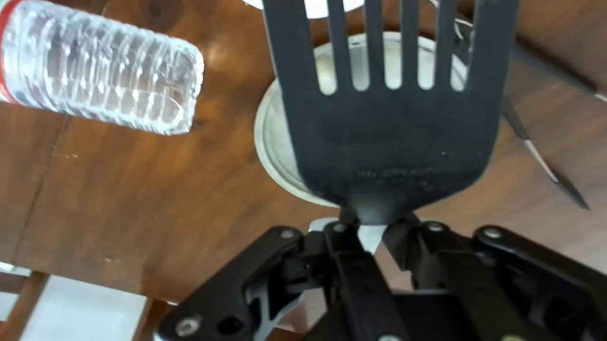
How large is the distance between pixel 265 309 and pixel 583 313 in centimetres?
8.8

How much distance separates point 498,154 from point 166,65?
1.002ft

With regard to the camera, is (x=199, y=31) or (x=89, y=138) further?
(x=89, y=138)

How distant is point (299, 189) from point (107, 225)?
0.229 m

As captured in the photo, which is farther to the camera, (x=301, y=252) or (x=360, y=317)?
(x=301, y=252)

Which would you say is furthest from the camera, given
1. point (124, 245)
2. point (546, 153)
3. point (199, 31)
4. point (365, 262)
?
point (124, 245)

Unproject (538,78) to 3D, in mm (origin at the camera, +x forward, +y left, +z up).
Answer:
(279, -187, 75)

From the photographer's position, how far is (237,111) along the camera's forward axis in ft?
0.942

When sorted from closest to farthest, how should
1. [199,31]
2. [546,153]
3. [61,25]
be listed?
[61,25], [199,31], [546,153]

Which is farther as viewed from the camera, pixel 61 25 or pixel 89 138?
pixel 89 138

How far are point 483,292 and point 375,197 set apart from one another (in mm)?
47

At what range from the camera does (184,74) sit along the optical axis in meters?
0.220

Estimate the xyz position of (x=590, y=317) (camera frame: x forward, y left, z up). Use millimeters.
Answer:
(93, -76, -39)

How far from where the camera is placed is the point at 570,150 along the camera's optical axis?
0.340m

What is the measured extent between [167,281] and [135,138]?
27.1cm

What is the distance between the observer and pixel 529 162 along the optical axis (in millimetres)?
351

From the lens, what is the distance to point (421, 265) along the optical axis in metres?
0.123

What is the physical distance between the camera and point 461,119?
111mm

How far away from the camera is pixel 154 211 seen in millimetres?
380

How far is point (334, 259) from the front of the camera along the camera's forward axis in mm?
101

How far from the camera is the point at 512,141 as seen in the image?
328 millimetres

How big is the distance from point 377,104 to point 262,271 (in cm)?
6.3

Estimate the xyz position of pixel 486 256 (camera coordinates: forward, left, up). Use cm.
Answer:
(11.3, -5.9, -2.8)
